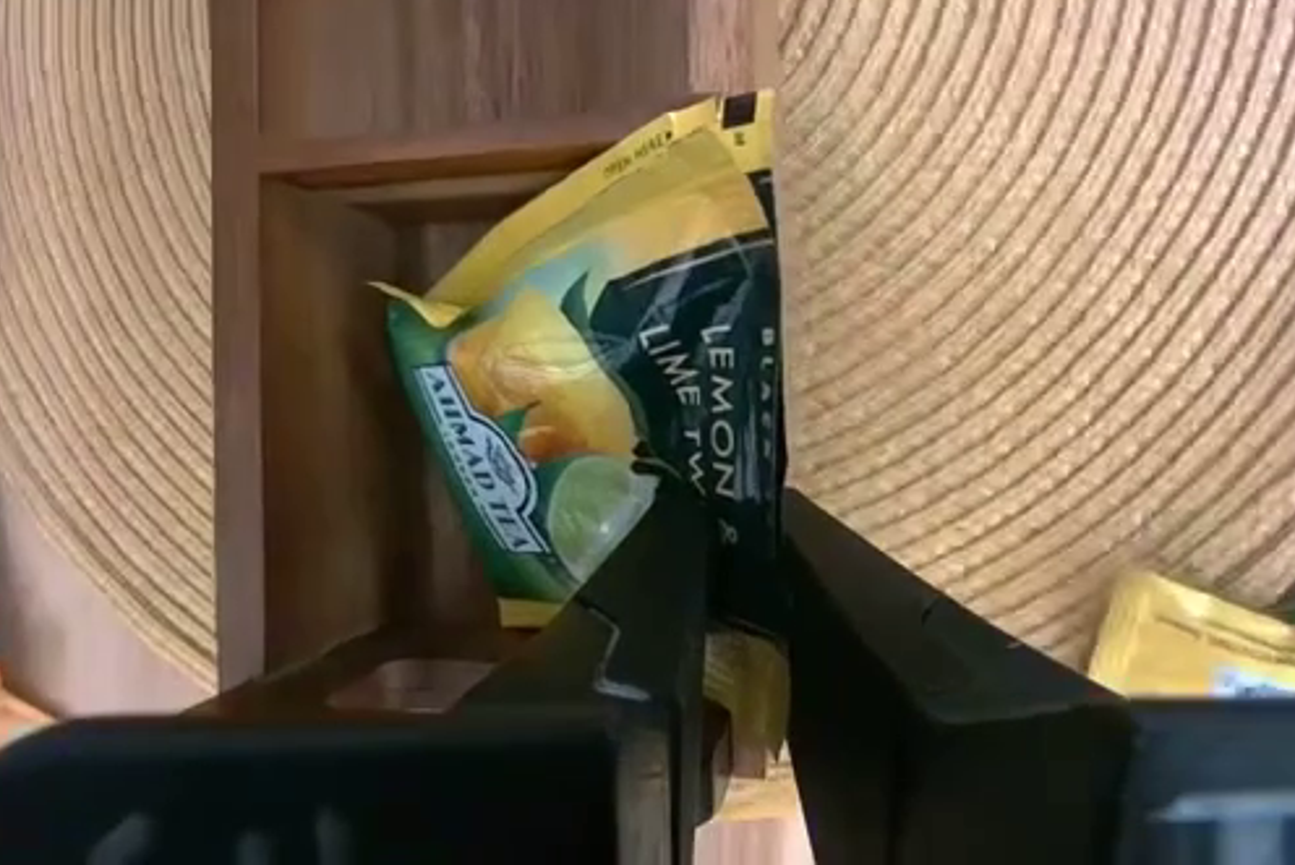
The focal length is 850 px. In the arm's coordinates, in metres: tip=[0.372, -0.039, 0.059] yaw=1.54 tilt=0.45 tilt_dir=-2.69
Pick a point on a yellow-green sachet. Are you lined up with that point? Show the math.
Yellow-green sachet: pixel (596, 395)
Spot straight below the gripper: (789, 496)
Error right in the picture ≈ -0.019 m
Error up in the picture ≈ 0.018 m
Picture right, in the arm's axes = (cos(yaw), sin(yaw)) = (cos(1.54), sin(1.54)) = (0.031, 1.000)
Picture up, in the arm's axes = (-sin(yaw), cos(yaw)) = (-1.000, 0.031)
Move = error right × picture right + error up × picture up = -0.019 × (0.031, 1.000) + 0.018 × (-1.000, 0.031) = (-0.019, -0.018) m
Target = tip + move = (0.372, -0.039) + (-0.019, -0.018) = (0.353, -0.057) m
Length of the move = √((-0.019)² + (-0.018)²) = 0.026 m
Lined up (within 0.02 m)? 0.026 ≥ 0.02, so no
